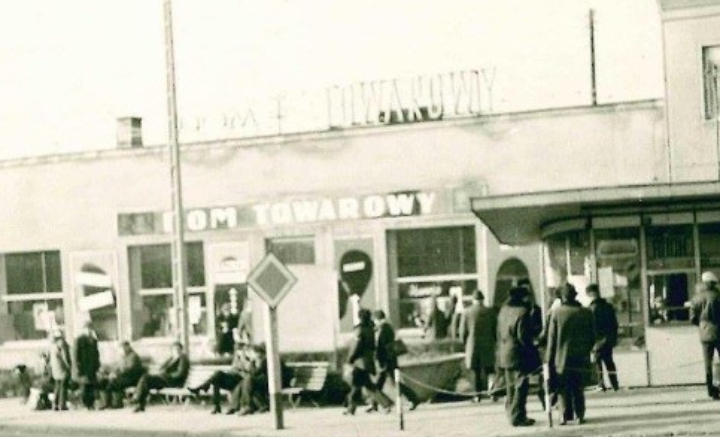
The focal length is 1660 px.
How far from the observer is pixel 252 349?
2611 cm

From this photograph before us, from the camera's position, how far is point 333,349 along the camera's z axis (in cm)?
2898

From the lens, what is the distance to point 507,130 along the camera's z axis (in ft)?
108

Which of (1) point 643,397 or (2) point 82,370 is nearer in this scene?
(1) point 643,397

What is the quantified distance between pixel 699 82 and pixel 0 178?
56.8ft

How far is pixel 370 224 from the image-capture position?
34.4 metres

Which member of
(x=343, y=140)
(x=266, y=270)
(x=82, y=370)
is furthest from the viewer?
(x=343, y=140)

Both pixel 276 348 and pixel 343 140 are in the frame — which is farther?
pixel 343 140

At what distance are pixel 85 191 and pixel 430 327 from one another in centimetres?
1020

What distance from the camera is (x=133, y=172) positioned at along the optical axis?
123 ft

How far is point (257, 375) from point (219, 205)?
1092 cm

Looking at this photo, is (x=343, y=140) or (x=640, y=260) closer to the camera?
(x=640, y=260)

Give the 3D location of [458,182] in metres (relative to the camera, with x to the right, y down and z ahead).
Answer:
(1.98, -0.72, 33.43)

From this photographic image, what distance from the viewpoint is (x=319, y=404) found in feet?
87.2

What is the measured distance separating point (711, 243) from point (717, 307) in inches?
121

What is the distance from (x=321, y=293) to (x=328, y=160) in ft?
27.3

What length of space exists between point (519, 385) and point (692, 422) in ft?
7.10

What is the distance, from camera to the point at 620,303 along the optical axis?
80.4ft

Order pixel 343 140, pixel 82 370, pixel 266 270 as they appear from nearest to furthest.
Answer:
pixel 266 270, pixel 82 370, pixel 343 140

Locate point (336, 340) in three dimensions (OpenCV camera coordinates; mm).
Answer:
(-435, 2234, 30389)

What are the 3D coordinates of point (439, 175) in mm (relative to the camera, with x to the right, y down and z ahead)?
(1606, -879, 33682)

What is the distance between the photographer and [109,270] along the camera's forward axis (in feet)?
123

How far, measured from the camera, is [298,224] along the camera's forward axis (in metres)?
35.4
